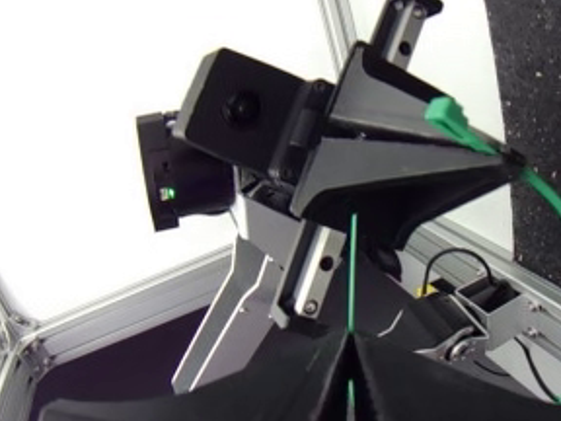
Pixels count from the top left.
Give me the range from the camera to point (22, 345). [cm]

67.8 cm

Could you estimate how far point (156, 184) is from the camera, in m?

0.240 m

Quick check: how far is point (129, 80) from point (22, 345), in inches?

19.6 in

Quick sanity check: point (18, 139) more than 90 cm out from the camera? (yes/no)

No

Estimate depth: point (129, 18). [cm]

64.2 cm

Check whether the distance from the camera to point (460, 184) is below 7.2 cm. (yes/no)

No

